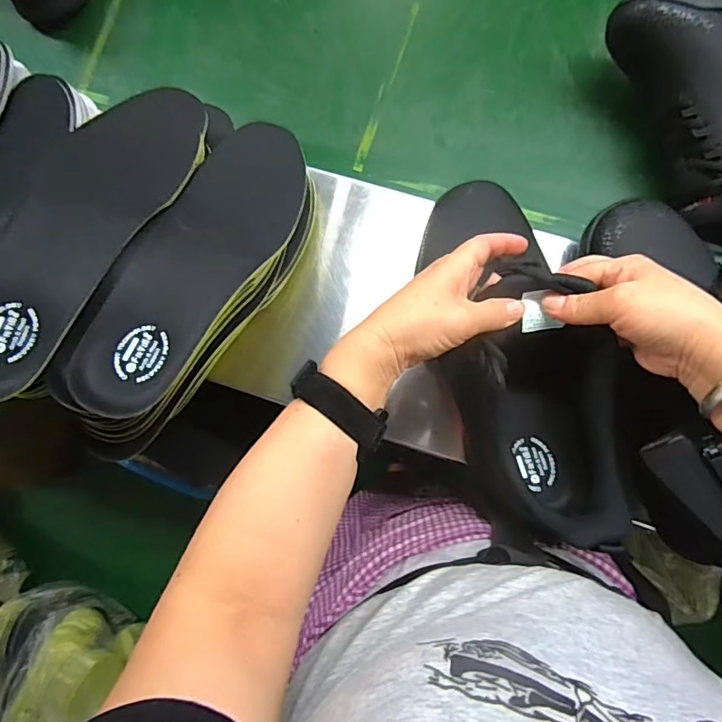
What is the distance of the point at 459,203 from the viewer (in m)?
0.453

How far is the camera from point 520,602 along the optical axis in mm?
256

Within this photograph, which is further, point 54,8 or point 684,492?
point 54,8

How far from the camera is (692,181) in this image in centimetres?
42.8

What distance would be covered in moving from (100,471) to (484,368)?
1.146m

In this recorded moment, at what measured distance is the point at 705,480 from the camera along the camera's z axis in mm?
285

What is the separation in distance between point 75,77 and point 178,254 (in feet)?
1.149

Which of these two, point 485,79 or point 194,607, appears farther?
point 485,79

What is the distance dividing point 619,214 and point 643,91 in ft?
0.427

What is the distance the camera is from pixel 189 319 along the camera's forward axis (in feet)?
1.203

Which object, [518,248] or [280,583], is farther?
[518,248]

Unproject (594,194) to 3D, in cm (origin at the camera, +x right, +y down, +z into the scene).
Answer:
(23.1, -16.5, 48.9)

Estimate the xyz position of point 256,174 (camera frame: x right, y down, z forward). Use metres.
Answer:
(-0.090, -0.162, 0.428)

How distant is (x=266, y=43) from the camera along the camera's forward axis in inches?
21.60

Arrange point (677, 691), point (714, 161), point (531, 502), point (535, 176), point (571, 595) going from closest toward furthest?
point (677, 691)
point (571, 595)
point (531, 502)
point (714, 161)
point (535, 176)

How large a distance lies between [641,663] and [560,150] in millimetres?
453

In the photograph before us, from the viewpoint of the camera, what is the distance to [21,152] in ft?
1.369

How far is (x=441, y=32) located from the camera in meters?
0.526

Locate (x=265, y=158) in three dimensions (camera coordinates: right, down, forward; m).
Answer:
(-0.084, -0.178, 0.434)

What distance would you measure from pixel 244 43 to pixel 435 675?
2.031 ft

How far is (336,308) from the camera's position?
0.494 m

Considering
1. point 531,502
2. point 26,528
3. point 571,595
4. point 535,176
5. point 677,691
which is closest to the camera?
point 677,691

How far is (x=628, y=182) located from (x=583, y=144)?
2.34 inches
